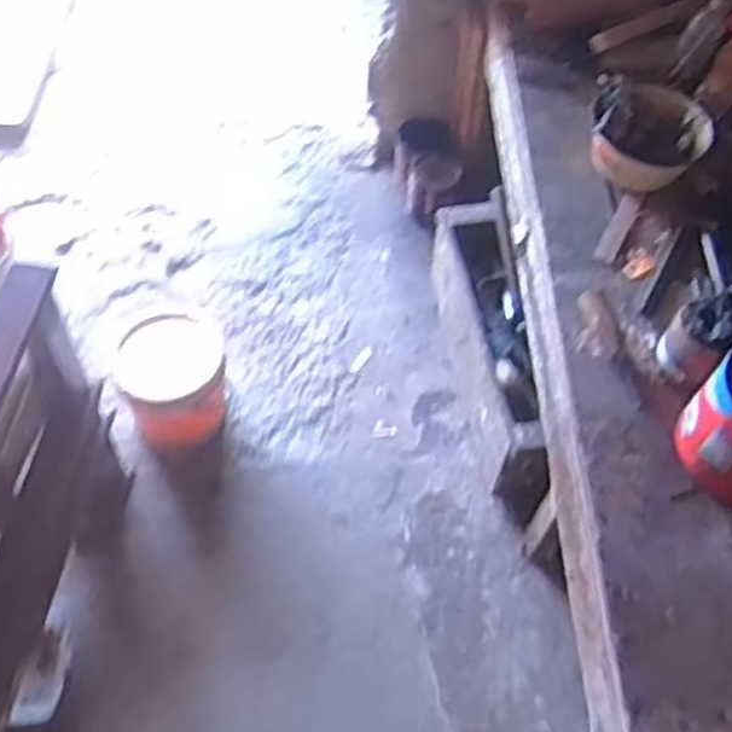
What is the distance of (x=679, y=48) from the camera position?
135.5 cm

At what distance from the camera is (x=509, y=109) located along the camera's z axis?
1445mm

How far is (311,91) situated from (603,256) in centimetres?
110.0

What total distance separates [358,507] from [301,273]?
0.535 meters

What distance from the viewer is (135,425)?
1541mm

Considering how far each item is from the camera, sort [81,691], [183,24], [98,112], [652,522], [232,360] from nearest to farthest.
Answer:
1. [652,522]
2. [81,691]
3. [232,360]
4. [98,112]
5. [183,24]

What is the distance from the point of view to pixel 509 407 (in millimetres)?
1424

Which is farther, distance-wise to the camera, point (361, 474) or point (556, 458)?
point (361, 474)

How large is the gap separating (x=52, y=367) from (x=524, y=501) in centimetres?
80.3

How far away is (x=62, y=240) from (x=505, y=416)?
103.4 centimetres

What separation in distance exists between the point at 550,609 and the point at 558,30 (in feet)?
3.225

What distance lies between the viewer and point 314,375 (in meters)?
1.686

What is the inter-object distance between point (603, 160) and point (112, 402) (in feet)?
3.020

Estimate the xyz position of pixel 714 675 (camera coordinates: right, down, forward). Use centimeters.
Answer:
(37.9, 33.5, 99.5)

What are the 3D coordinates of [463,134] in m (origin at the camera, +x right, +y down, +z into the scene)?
(0.203, -0.486, 1.771)

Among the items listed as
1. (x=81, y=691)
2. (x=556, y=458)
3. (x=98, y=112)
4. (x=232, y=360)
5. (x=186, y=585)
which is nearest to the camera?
(x=556, y=458)

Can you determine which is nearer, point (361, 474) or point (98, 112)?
point (361, 474)

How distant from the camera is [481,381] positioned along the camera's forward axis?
149.2 cm

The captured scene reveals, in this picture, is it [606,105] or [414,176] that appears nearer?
[606,105]

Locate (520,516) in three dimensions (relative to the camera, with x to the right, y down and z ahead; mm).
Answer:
(262, 254, 1514)

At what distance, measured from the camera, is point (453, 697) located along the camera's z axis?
139.0 centimetres

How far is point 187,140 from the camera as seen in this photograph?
6.534ft

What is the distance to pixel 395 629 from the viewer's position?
4.643 ft
